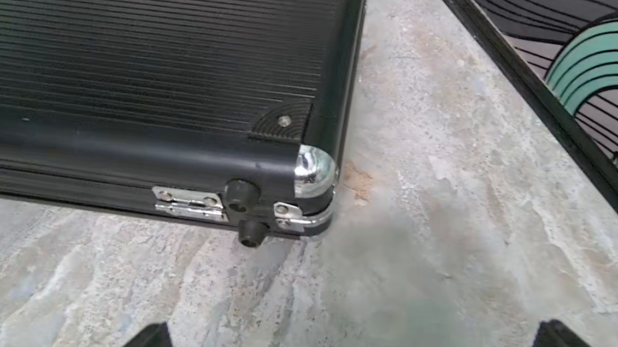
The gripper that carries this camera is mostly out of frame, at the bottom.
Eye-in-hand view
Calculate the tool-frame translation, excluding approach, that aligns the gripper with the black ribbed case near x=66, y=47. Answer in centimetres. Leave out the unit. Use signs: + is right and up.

(-14.9, 3.9)

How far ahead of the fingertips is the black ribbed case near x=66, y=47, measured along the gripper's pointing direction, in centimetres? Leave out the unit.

12.9

